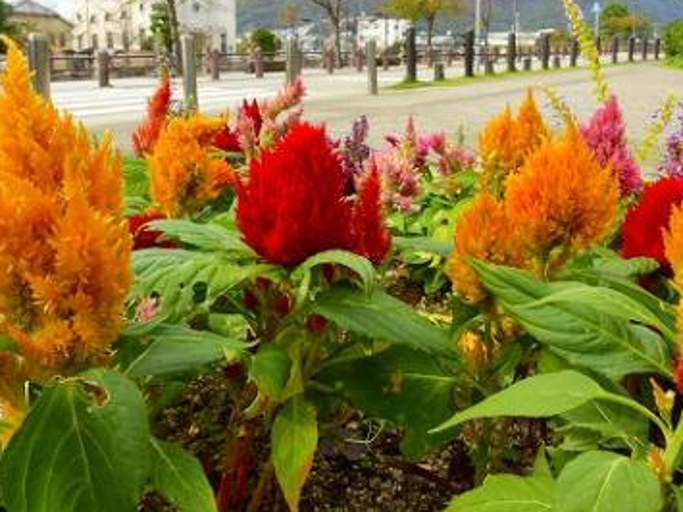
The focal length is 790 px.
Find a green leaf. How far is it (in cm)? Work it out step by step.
Location: (533, 399)
Edge pixels: (435, 428), (597, 384)
Size in the image = sqrt((597 - 435)^2 + (428 - 384)^2) = 168 px
Real size: about 7.6 cm
Distance = focal length * real size / size in the image = 790 * 7.6 / 168 = 35.7 cm
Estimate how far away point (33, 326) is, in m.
0.357
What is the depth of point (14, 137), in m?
0.360
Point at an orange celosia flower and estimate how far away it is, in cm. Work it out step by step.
Location: (35, 243)
Edge pixels: (16, 47), (24, 409)
Size in the image = sqrt((24 - 16)^2 + (409 - 47)^2) = 362 px
Real size: about 16.3 cm
Distance = focal length * real size / size in the image = 790 * 16.3 / 362 = 35.6 cm
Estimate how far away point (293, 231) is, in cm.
37.0
